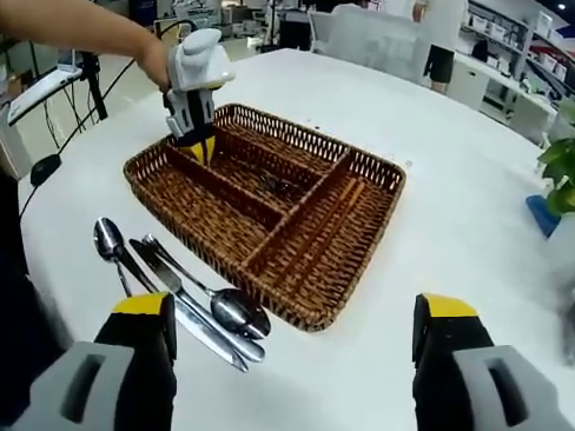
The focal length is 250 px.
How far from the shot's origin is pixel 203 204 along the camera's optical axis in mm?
336

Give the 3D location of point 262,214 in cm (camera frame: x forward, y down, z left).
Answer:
(30.4, -0.1, 3.1)

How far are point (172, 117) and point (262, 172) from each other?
6.32 inches

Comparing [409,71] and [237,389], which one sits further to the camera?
[409,71]

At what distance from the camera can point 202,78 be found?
252 millimetres

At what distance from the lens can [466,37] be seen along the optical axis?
110.24 inches

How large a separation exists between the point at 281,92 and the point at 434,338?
0.66 m

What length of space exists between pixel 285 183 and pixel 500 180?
52.6 centimetres

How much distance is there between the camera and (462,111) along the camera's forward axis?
0.69m

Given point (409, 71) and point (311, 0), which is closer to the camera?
point (409, 71)

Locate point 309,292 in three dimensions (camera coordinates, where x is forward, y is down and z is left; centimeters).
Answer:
(26.3, 8.5, -2.3)

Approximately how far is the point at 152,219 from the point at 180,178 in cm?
8.3

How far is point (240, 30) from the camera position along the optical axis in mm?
3926

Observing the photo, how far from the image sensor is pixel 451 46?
147.3cm

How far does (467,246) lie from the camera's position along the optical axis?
325mm

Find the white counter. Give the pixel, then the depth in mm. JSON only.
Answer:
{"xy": [467, 183], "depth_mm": 419}

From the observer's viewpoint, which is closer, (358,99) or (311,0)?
(358,99)

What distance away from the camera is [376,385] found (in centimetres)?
20.3

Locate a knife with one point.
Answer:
(179, 310)
